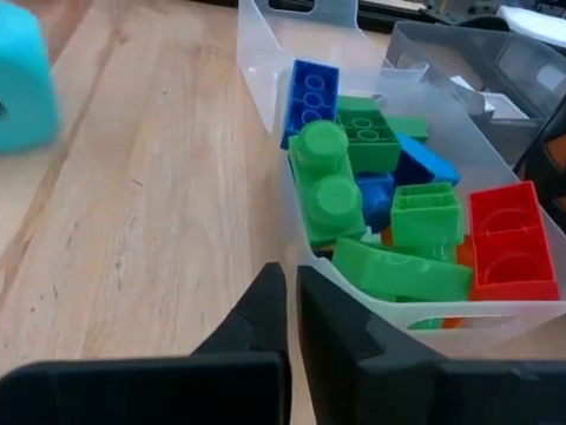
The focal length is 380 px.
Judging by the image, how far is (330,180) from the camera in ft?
0.64

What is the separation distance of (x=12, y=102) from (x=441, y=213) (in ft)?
0.94

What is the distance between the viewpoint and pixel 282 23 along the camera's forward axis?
53.7cm

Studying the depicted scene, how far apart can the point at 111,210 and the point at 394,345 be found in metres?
0.24

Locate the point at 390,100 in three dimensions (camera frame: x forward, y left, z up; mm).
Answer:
(312, -86, 89)

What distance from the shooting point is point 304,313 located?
88mm

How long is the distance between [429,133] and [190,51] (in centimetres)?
28.4

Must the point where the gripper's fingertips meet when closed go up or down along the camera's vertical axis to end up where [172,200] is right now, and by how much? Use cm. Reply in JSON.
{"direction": "up", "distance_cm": 2.9}

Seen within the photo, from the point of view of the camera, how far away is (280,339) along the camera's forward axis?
65mm

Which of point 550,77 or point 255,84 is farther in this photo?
point 550,77

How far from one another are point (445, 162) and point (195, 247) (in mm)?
179

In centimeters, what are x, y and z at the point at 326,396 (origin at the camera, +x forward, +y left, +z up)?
(7.5, -0.8, -3.6)

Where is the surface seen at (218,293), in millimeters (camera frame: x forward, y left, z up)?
(234, 40, -50)

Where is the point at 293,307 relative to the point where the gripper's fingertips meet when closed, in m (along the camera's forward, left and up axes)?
(0.125, -0.003, -0.039)

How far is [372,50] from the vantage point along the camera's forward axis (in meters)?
0.54

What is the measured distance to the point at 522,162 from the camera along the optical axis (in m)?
0.30

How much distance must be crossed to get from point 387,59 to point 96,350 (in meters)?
0.38

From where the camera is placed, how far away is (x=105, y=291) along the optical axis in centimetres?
21.6

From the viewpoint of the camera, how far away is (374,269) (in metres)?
0.18

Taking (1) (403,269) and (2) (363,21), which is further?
(2) (363,21)

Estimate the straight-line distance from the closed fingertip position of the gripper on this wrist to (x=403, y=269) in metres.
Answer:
0.09

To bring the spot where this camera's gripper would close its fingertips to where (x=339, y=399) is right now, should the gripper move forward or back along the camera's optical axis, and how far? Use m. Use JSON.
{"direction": "back", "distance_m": 0.042}

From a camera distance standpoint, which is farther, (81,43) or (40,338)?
(81,43)

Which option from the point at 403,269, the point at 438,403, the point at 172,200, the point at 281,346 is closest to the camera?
the point at 438,403

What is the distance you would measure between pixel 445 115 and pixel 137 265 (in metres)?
0.25

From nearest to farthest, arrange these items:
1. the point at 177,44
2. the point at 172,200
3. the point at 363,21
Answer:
the point at 172,200
the point at 177,44
the point at 363,21

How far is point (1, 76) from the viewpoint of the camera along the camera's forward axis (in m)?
0.24
